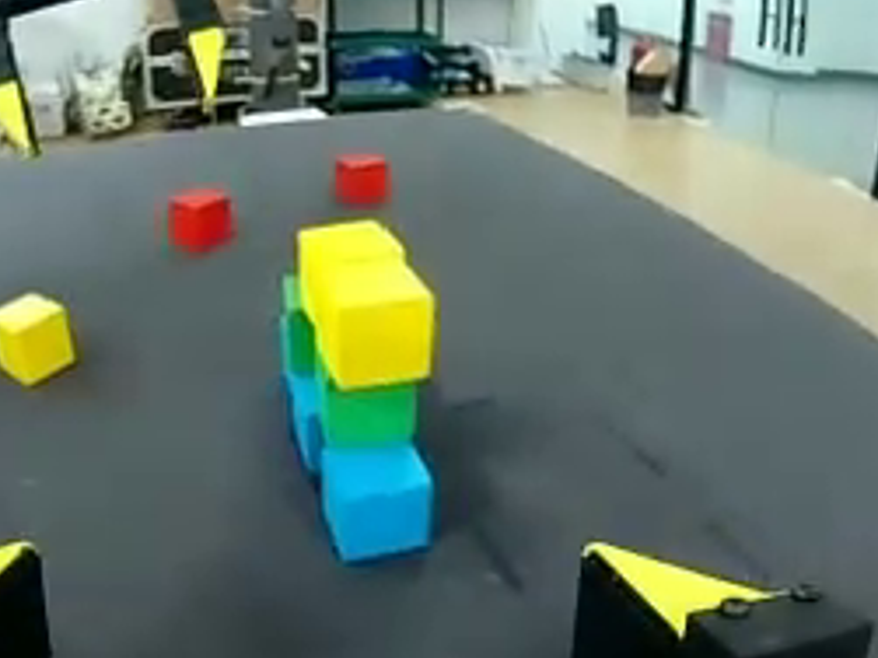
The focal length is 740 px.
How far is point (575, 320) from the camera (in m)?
0.386
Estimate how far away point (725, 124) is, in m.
3.854
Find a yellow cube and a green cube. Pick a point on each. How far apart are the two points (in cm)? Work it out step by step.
Yellow cube: pixel (379, 320), depth ≈ 22.1 cm
Green cube: pixel (358, 418), depth ≈ 24.2 cm
Gap in the image plane ≈ 3.4 cm
Depth gap = 24.2 - 22.1 = 2.1 cm
Total distance = √(gap in the image plane² + depth gap²) = √(3.4² + 2.1²) = 4.0 cm
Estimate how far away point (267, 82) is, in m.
2.633
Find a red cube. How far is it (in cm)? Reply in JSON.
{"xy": [201, 218], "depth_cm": 47.4}
